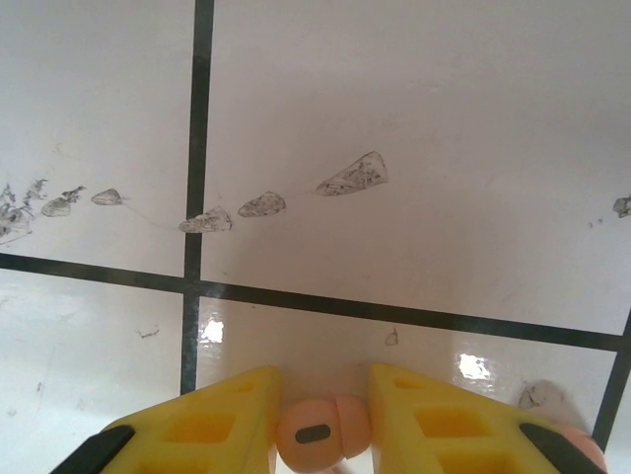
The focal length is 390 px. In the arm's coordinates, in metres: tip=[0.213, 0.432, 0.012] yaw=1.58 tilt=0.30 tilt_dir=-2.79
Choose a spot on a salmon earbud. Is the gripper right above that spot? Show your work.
Salmon earbud: pixel (320, 432)
Where the gripper would land: (323, 385)
Gap right in the image ≈ 0.000 m
Gap up in the image ≈ -0.007 m
Image right, in the arm's axes = (cos(yaw), sin(yaw)) = (cos(1.58), sin(1.58)) = (-0.009, 1.000)
Image up, in the arm's axes = (-sin(yaw), cos(yaw)) = (-1.000, -0.009)
Move = gap right × image right + gap up × image up = 0.000 × (-0.009, 1.000) + (-0.007) × (-1.000, -0.009) = (0.007, 0.000) m
Target = tip + move = (0.213, 0.432) + (0.007, 0.000) = (0.220, 0.432) m
Distance to move = √(0.007² + 0.000²) = 0.007 m
Lined up (within 0.02 m)? 0.007 < 0.02, so yes
